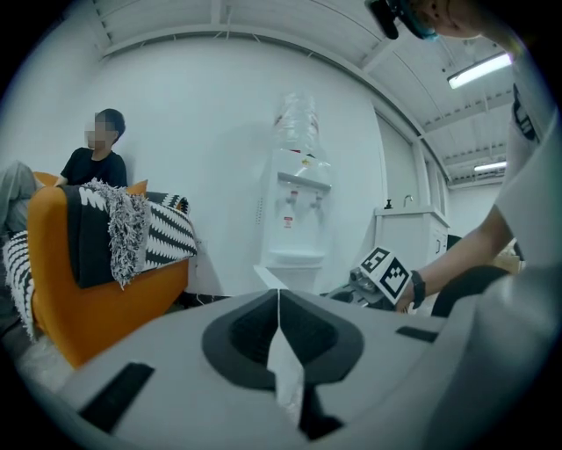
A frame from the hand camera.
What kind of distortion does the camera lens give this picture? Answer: Wide-angle fisheye curvature with dark corners
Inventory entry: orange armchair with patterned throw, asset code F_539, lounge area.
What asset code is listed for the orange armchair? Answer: The asset code listed for the orange armchair is F_539.
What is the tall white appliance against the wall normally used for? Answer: It is used to dispense drinking water.
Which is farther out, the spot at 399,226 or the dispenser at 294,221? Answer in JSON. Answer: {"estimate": "spot at 399,226"}
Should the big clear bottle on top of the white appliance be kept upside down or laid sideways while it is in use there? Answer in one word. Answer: Inverted
